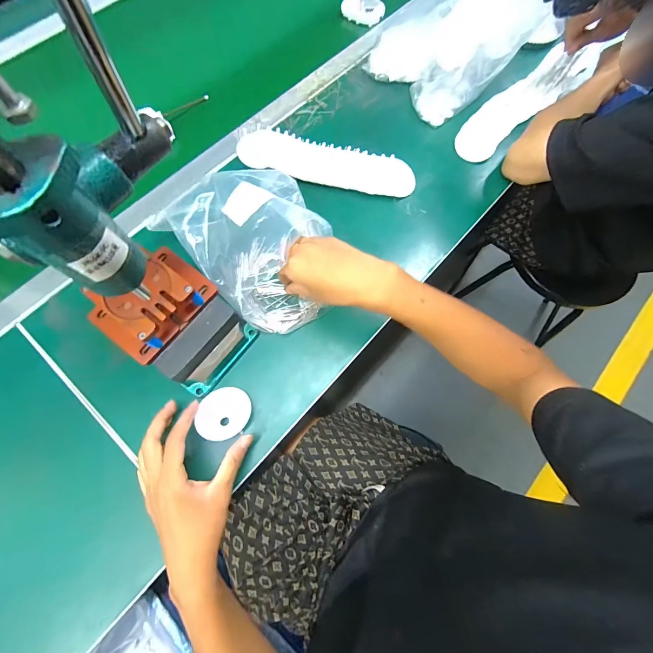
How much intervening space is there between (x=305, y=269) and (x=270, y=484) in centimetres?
32.2

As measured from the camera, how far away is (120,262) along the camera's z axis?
21.2cm

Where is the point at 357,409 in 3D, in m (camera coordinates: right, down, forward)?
(0.064, 0.174, 0.664)

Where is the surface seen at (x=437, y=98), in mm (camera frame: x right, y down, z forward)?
(178, -367, 510)

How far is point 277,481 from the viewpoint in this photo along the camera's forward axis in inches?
18.49

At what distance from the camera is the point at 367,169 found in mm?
462

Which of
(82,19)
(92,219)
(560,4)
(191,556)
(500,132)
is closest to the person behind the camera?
(82,19)

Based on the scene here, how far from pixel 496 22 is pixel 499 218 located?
0.360 meters

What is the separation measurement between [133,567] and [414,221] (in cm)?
62.3

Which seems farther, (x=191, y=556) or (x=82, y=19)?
(x=191, y=556)

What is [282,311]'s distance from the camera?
416 millimetres

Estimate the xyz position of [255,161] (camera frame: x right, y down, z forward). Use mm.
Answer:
(-108, -251, 480)

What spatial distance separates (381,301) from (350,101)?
0.409 m

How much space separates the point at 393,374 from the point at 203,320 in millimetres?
894

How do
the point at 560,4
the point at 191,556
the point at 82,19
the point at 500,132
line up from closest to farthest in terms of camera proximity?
the point at 82,19
the point at 191,556
the point at 560,4
the point at 500,132

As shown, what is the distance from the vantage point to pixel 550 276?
74.3cm

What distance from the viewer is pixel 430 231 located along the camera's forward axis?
1.549ft

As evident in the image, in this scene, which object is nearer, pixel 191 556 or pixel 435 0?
pixel 191 556

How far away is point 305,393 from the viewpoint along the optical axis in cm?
39.3

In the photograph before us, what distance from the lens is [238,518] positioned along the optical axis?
1.453 feet

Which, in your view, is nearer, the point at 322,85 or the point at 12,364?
the point at 12,364

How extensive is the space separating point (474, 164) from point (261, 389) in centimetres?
48.1

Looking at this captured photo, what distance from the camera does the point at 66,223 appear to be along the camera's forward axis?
16.9 centimetres
